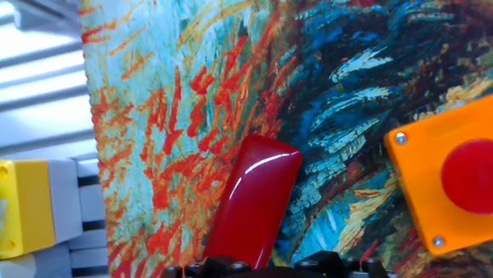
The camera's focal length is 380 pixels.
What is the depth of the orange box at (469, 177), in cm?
22.1
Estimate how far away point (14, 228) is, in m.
0.275
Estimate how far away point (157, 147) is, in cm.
32.7
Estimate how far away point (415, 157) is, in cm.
23.0
